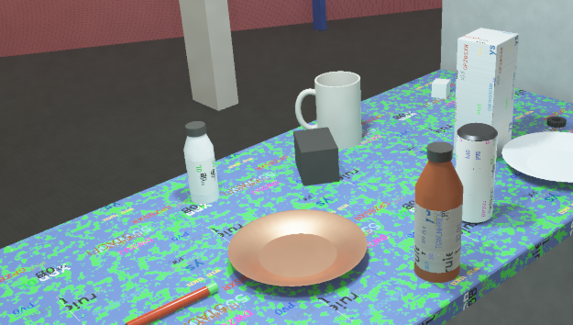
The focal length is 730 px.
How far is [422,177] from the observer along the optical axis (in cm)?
86.5

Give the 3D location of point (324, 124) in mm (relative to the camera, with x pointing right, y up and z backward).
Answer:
(65, 65, -1256)

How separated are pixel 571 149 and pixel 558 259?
0.423 meters

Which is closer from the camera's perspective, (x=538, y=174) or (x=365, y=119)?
(x=538, y=174)

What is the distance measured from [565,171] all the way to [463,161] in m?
0.242

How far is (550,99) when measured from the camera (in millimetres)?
1393

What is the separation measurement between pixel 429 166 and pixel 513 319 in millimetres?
974

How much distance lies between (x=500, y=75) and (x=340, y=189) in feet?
0.980

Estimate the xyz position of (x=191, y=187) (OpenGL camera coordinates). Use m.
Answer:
(-0.147, -0.039, -1.122)

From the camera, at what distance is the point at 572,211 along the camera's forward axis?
3.378 feet

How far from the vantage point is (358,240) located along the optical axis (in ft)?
3.193

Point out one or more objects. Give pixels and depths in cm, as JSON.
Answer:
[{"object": "marker", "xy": [169, 308], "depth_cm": 87.8}, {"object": "bottle", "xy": [438, 217], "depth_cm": 86.1}, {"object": "mug", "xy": [336, 106], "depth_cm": 123.0}, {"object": "box", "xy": [486, 82], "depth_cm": 112.4}]

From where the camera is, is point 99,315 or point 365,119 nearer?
point 99,315

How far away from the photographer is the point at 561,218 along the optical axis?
1017 mm

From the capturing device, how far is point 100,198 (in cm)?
276.4

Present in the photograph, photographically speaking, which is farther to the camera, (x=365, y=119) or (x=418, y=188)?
(x=365, y=119)

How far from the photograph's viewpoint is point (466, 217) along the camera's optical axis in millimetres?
1013

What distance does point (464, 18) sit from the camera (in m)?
1.512
